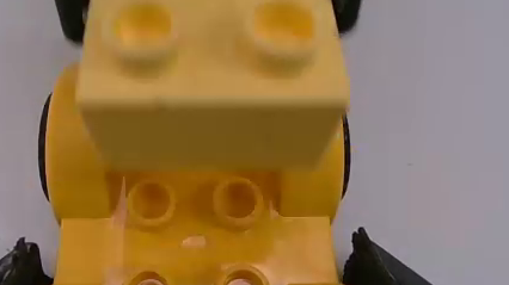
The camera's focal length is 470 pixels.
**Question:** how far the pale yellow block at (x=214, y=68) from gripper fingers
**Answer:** 5.3 cm.

